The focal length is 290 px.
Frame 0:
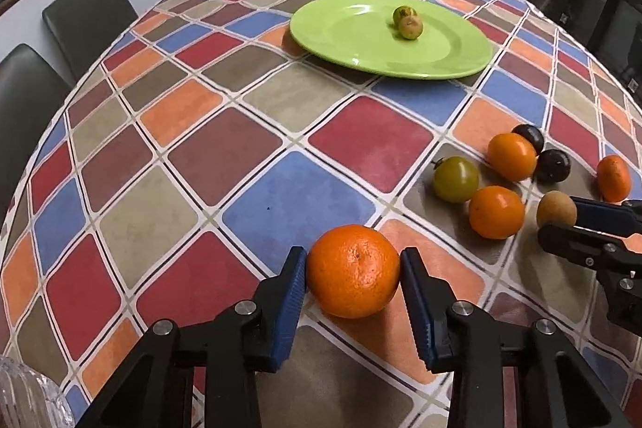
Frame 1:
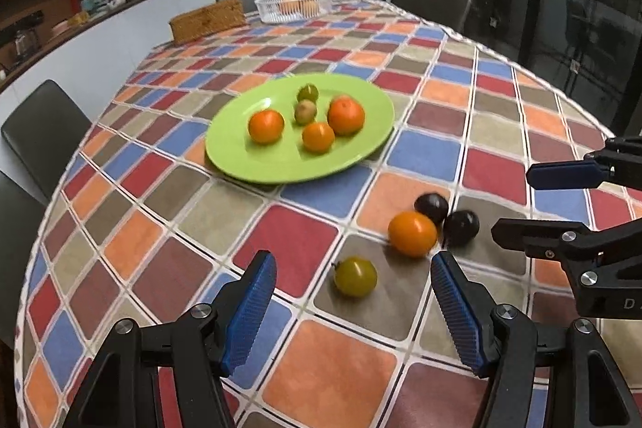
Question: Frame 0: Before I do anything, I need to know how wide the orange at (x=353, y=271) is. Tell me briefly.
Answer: Maybe 4 centimetres.

